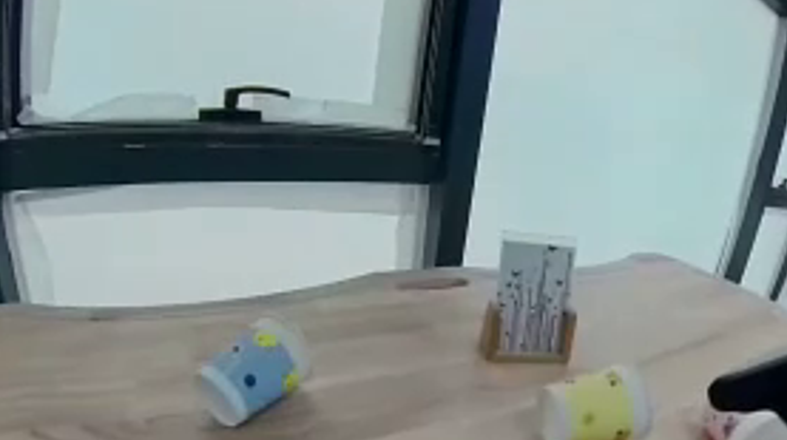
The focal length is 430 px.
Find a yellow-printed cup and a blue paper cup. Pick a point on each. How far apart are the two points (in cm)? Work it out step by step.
Yellow-printed cup: at (603, 410), depth: about 33.2 cm
Blue paper cup: at (262, 370), depth: about 32.5 cm
Difference in the image plane: about 28.0 cm
Depth difference = 33.2 - 32.5 = 0.7 cm
Total distance = sqrt(difference in the image plane^2 + depth difference^2) = sqrt(28.0^2 + 0.7^2) = 28.0 cm
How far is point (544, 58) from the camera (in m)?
0.98
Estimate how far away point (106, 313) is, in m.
0.45
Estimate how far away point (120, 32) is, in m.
0.61
